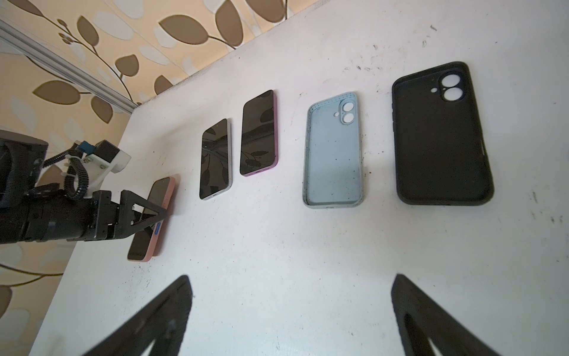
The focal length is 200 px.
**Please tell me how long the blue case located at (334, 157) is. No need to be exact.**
Approx. 15cm.

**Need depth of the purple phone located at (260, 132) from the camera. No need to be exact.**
Approx. 34cm.

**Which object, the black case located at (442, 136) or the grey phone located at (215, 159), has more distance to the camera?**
The grey phone.

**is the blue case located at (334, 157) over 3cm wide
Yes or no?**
Yes.

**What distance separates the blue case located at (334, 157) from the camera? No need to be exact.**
Approx. 26cm.

